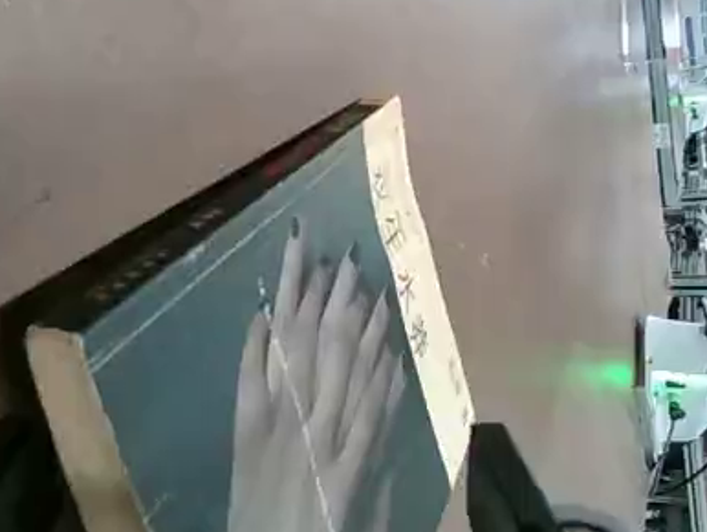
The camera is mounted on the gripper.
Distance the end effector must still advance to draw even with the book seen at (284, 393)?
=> Around 0.034 meters.
